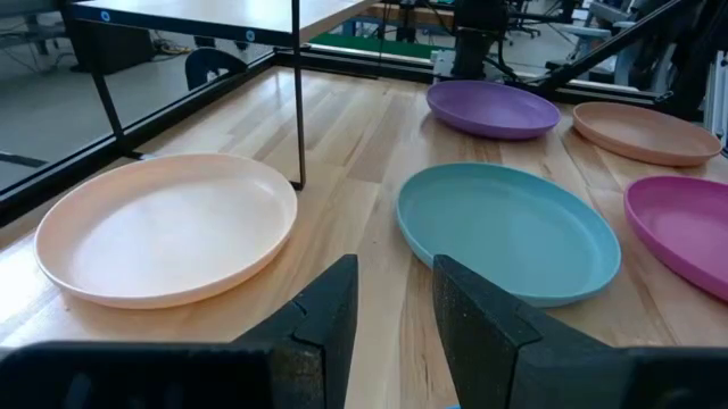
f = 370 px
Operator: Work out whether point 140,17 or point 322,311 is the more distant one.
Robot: point 140,17
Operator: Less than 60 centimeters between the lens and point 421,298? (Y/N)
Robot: Y
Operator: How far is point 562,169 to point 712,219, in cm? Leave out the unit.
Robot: 14.7
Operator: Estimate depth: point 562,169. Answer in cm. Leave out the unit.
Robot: 44.1
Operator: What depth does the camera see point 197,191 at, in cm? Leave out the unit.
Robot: 34.9
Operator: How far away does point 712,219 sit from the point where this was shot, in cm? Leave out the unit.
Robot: 37.0
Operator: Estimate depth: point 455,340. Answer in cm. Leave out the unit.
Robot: 8.5
